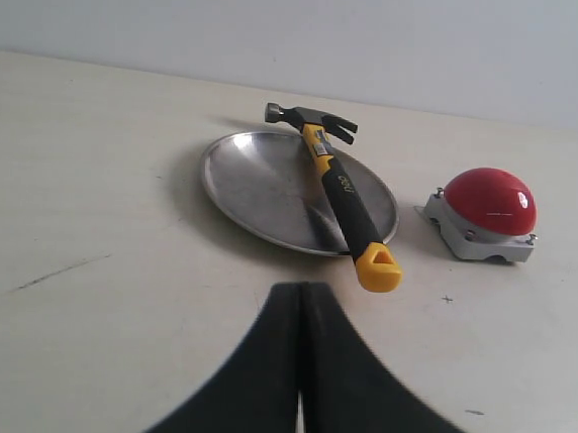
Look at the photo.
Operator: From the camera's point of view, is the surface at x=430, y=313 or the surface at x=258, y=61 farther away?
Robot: surface at x=258, y=61
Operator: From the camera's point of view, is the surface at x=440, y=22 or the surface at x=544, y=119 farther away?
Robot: surface at x=544, y=119
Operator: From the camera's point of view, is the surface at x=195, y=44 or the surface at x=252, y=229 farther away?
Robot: surface at x=195, y=44
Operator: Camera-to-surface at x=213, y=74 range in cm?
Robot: 67.3
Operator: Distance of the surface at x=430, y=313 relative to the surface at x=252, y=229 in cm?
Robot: 16.4
